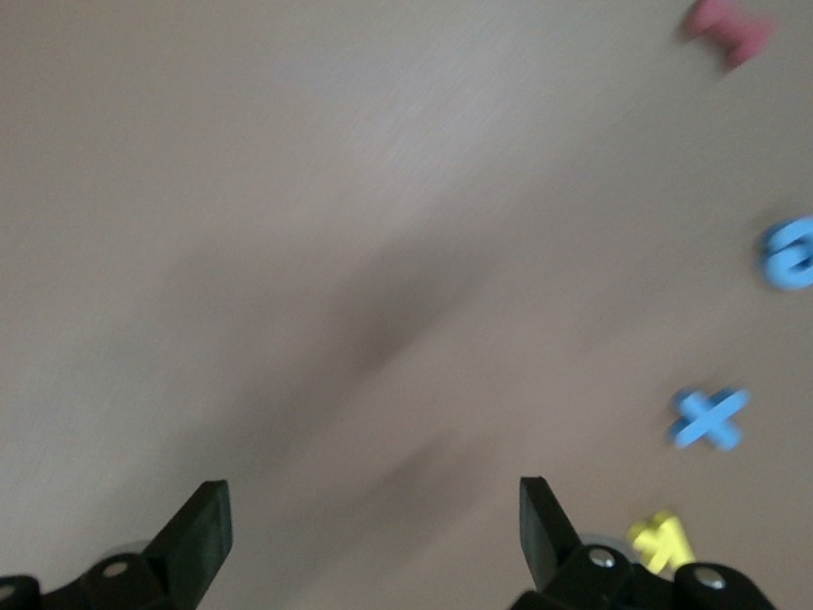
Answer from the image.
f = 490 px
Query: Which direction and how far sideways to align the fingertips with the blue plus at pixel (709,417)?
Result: Should be 15.5 centimetres right.
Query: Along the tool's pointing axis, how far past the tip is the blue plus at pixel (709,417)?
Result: About 6.8 centimetres along the axis.
